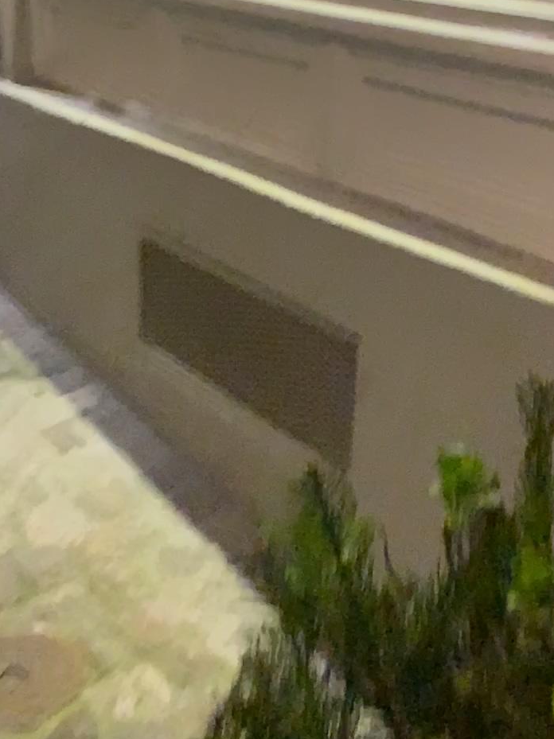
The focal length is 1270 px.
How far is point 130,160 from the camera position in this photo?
220 cm

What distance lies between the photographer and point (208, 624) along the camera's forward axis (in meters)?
1.89

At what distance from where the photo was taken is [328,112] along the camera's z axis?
72.4 inches

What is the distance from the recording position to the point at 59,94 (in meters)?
2.58

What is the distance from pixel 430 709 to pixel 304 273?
3.35 feet

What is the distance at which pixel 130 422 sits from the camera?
7.85ft

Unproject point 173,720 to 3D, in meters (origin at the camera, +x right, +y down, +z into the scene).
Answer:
(-0.14, 0.46, 1.72)

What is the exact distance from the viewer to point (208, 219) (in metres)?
2.04

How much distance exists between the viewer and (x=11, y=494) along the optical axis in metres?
2.18

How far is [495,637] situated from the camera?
924 millimetres

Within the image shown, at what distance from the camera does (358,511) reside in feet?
6.02

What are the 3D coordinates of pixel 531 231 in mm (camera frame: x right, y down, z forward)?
(311, -168, 1537)

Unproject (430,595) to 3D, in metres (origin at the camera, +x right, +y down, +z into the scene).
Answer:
(0.11, 0.16, 0.92)
